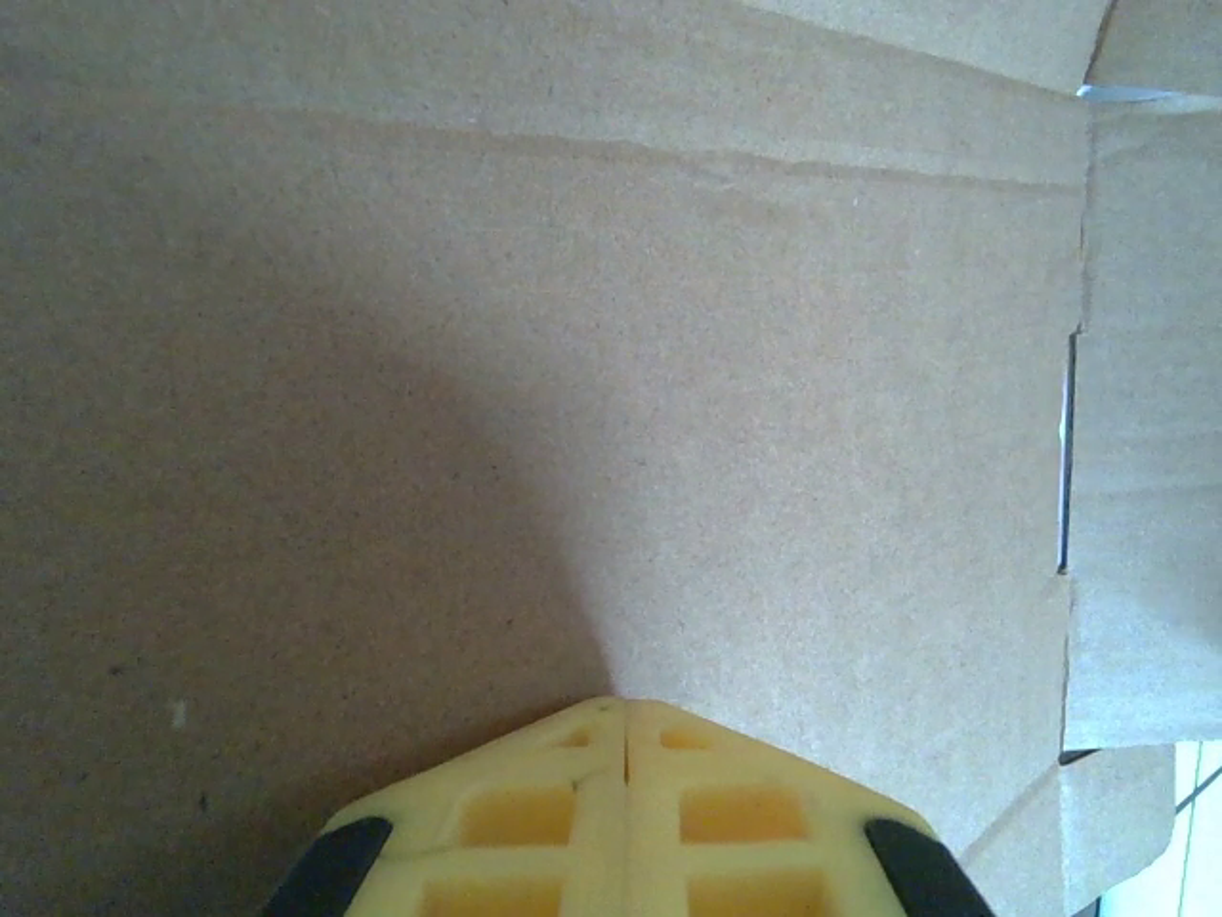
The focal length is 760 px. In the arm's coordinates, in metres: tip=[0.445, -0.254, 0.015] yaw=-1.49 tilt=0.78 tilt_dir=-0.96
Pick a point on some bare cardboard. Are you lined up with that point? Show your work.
Bare cardboard: at (669, 383)
Going straight down, the gripper lands at: (603, 729)
Gap right in the image ~ 0.011 m
Gap up in the image ~ 0.044 m
Image right, in the arm's axes = (cos(yaw), sin(yaw)) = (cos(-1.49), sin(-1.49)) = (0.081, -0.997)
Image up, in the arm's axes = (-sin(yaw), cos(yaw)) = (0.997, 0.081)
Move = gap right * image right + gap up * image up = 0.011 * (0.081, -0.997) + 0.044 * (0.997, 0.081) = (0.045, -0.007) m
New position = tip + move = (0.445, -0.254) + (0.045, -0.007) = (0.490, -0.261) m
Length of the move = sqrt(0.045**2 + (-0.007)**2) = 0.046 m
Lined up (within 0.02 m)? 0.046 >= 0.02, so no
